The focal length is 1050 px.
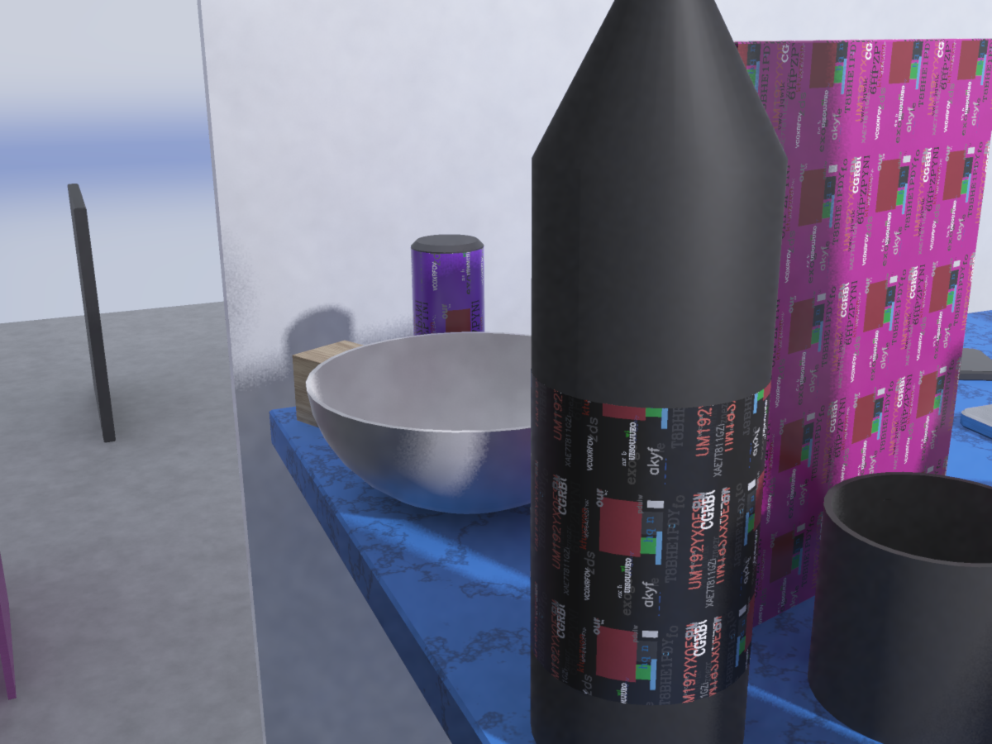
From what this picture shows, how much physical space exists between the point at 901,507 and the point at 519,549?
0.207m

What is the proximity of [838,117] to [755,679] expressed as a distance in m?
0.249

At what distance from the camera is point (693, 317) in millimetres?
338

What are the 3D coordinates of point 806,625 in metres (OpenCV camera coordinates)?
(0.151, 0.123, 0.508)

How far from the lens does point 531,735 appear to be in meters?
0.429

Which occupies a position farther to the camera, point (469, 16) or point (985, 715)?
point (469, 16)

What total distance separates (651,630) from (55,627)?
6.857ft

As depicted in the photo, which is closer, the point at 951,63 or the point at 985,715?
the point at 985,715

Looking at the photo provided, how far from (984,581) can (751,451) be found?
4.24 inches

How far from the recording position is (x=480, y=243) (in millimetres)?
753

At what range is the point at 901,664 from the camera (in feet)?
1.342

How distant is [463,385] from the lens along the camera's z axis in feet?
2.427

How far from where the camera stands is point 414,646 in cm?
50.6

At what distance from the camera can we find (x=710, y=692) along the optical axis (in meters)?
0.387

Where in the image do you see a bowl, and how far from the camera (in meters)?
(432,399), 0.733 meters

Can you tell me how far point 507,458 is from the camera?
0.565 m

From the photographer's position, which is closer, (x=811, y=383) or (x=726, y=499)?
(x=726, y=499)

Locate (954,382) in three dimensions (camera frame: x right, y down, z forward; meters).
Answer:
(0.250, 0.006, 0.571)
